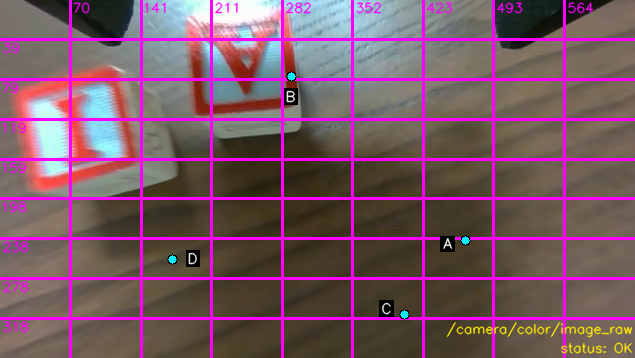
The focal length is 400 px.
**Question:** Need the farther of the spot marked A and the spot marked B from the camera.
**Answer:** The spot marked A

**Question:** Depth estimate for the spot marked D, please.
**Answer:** 13.3 cm

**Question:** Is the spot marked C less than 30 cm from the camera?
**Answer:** Yes

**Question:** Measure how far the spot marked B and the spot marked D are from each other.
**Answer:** 7.3 cm

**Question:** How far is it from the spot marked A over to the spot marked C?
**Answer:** 3.2 cm

